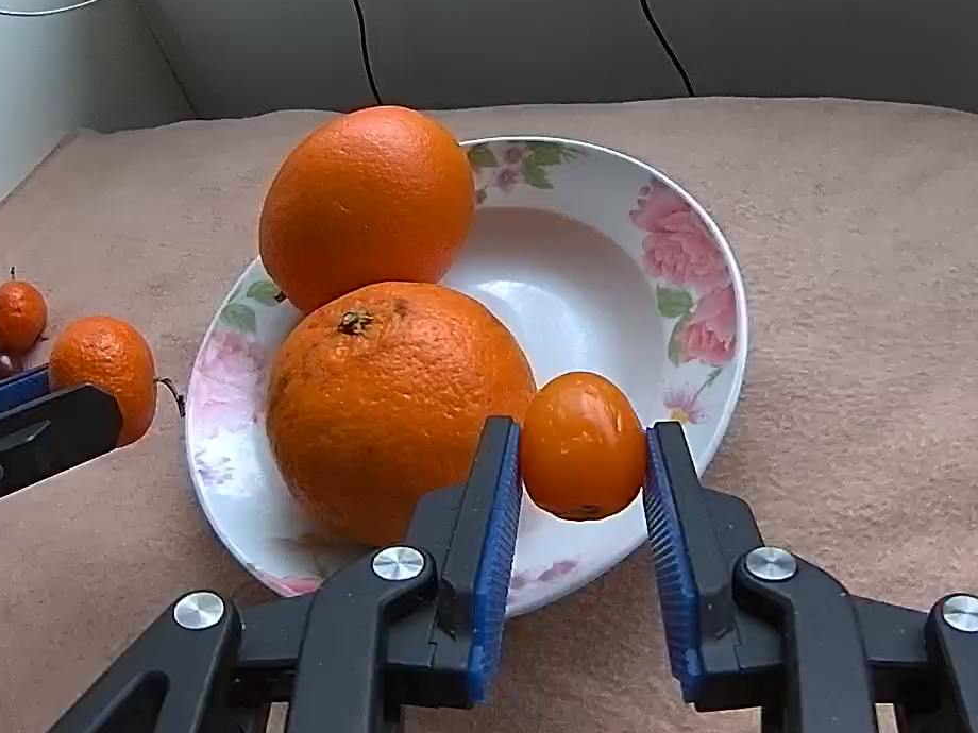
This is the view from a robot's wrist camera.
How wide does the hand have to open to take the small kumquat at x=580, y=444 in inches? Return JSON.
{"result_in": 0.9}
What's the depth to the small kumquat at x=580, y=444 in inches? Return JSON.
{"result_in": 4.3}
